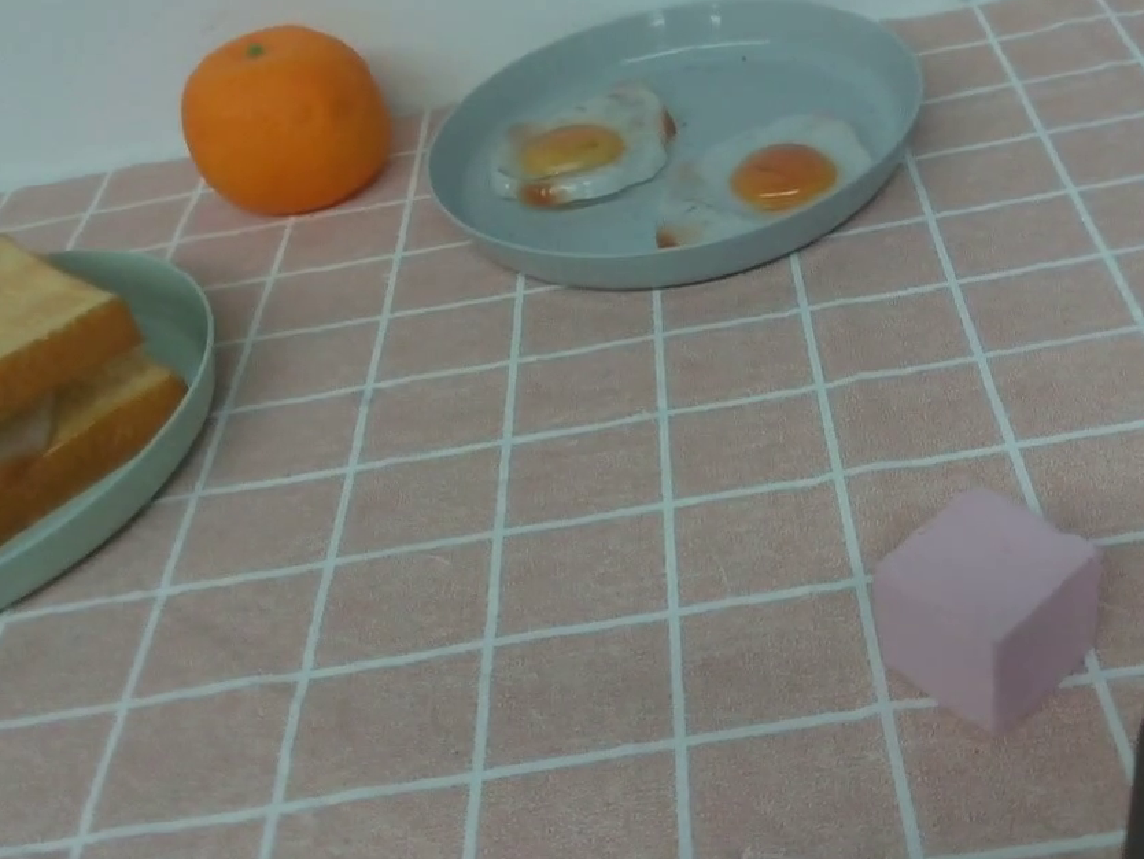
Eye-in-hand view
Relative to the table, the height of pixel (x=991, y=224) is 0.0 centimeters.
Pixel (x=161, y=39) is 5.0 centimeters above the table.
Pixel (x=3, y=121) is 3.0 centimeters above the table.
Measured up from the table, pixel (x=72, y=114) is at 2.7 centimeters.
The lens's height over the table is 23.3 centimeters.
